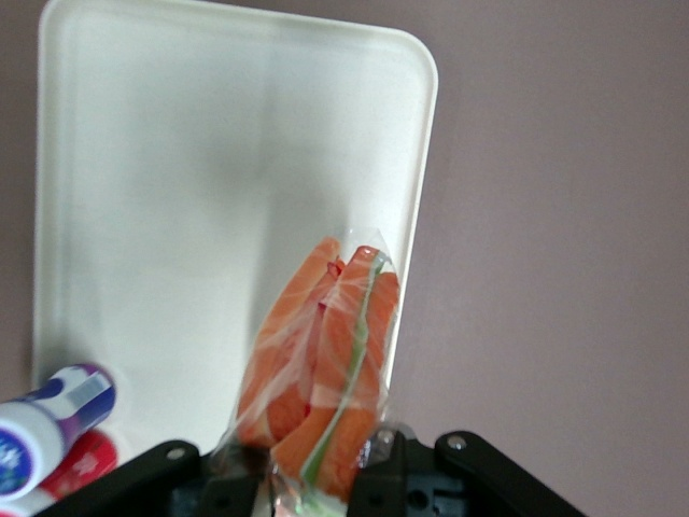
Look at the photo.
Looking at this photo, what's the depth of the point at (448,152), in centimeters? Return JSON.
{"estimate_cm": 29.5}

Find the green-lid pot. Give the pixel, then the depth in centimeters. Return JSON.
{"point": null, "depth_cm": null}

For this image, is the tray near (163,162) less than 20cm away from the camera? Return JSON.
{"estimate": false}

Estimate, in the real 3D scene, the distance from the point at (365,141) to the point at (365,47). Give it in centimeters. Return JSON.
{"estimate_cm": 6.2}

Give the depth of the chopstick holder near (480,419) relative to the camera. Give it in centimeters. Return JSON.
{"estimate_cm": null}

